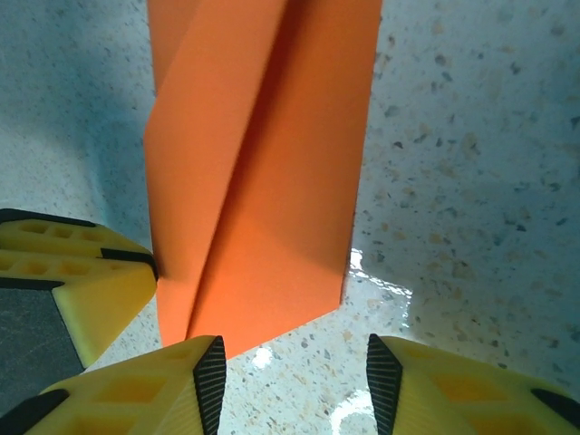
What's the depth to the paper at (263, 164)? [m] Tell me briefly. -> 0.117 m, roughly.
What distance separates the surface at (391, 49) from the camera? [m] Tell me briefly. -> Close to 0.083 m.
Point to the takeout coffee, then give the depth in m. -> The camera can't see the takeout coffee from here.
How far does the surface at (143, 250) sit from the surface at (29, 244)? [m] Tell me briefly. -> Looks like 0.043 m.
